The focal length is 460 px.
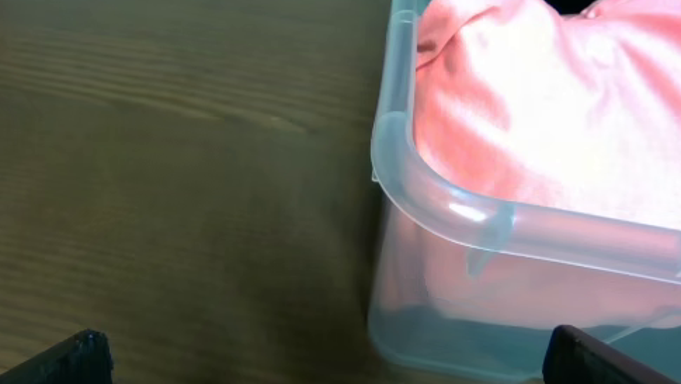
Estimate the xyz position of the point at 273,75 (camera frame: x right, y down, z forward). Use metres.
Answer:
(-0.053, -0.091, 0.354)

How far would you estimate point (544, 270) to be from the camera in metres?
0.140

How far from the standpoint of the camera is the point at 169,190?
26.9cm

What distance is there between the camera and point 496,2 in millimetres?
162

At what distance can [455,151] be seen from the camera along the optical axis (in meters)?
0.165

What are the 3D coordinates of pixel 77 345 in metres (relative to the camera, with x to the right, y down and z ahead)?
(-0.049, 0.029, 0.082)

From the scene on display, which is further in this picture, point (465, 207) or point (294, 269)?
point (294, 269)

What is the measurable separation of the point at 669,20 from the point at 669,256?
0.328ft

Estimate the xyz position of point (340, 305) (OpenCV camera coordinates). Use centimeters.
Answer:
(0.0, 5.9, 23.5)

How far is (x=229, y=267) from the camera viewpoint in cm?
24.0

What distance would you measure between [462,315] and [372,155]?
91 mm

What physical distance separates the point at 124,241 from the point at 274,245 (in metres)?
0.082

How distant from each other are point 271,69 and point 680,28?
26.3cm

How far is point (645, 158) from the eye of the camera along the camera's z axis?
5.92 inches

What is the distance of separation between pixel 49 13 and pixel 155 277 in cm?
28.7

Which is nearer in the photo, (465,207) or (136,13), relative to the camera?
(465,207)

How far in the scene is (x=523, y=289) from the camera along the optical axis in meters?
0.153

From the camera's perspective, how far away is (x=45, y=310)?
212 mm

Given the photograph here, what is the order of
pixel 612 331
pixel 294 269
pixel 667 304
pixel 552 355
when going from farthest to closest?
pixel 294 269, pixel 612 331, pixel 667 304, pixel 552 355

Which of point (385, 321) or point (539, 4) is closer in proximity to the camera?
point (539, 4)

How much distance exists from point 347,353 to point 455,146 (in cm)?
11.5

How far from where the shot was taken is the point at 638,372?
74 millimetres

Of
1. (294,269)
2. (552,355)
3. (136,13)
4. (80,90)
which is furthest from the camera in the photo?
(136,13)
